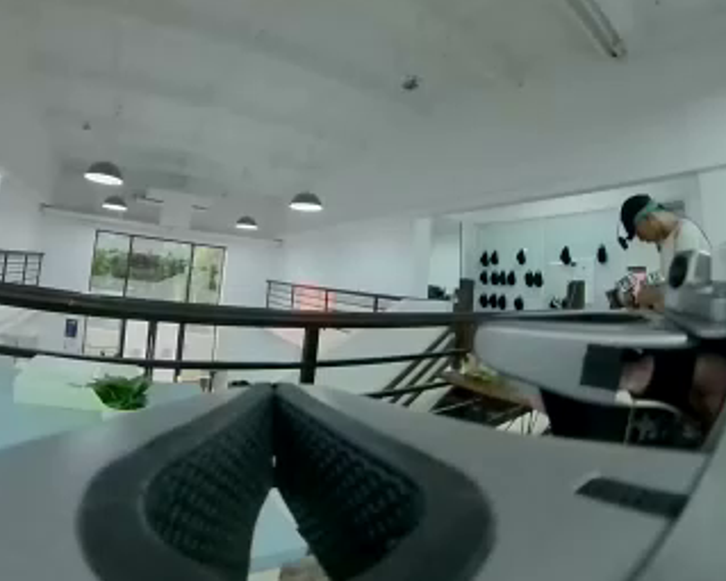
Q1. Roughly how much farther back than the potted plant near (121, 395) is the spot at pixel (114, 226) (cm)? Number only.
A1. 581

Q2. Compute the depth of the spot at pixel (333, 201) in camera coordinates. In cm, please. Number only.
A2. 647

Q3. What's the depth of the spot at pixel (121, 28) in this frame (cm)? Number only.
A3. 237

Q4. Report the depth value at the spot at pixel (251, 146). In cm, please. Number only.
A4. 547

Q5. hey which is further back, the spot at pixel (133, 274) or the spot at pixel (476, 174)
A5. spot at pixel (133, 274)

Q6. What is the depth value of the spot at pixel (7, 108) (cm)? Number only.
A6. 245

